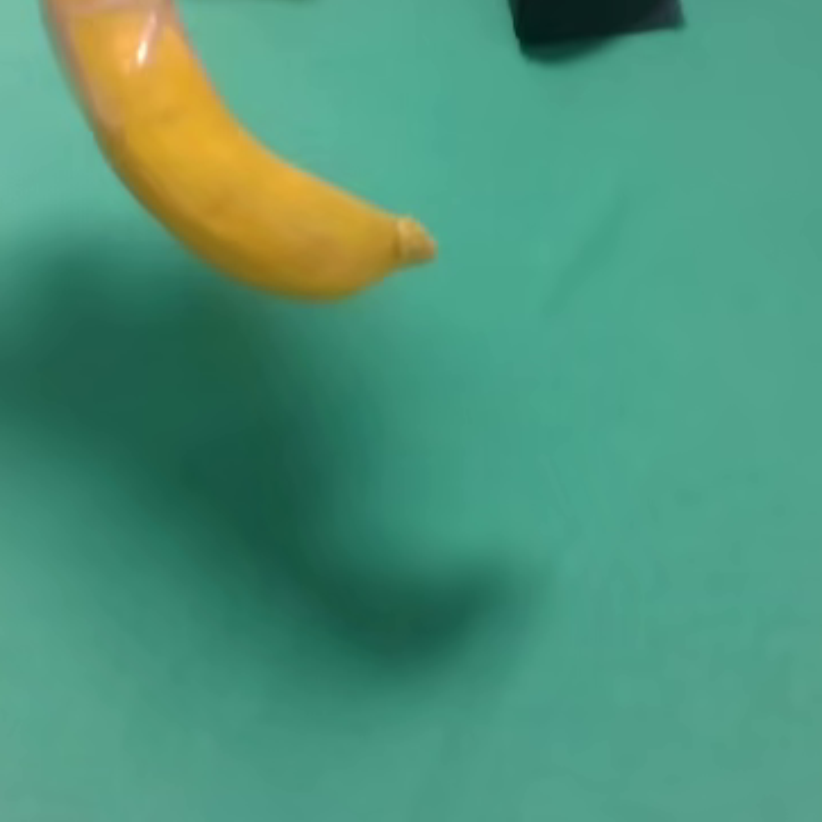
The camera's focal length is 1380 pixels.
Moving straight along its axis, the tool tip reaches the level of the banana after 0.234 meters.
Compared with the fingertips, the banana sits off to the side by 0.050 meters left.
